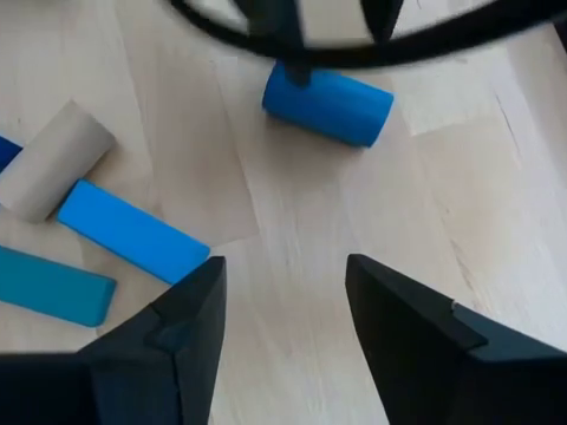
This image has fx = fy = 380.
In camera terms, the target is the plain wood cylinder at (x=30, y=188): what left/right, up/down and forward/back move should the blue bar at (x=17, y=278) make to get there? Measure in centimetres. 1.0 cm to the right, 4.5 cm up and 0.5 cm back.
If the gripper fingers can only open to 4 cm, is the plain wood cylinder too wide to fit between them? No.
